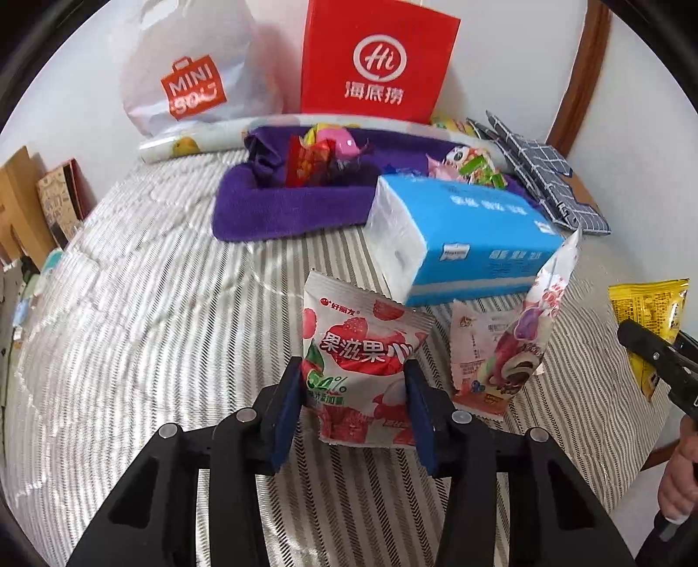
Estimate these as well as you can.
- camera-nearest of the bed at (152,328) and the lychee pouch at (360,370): lychee pouch
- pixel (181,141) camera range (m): 0.276
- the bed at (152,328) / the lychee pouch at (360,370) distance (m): 0.137
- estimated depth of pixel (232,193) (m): 0.180
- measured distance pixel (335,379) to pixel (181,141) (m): 0.390
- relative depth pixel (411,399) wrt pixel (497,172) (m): -0.185
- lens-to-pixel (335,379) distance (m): 0.100
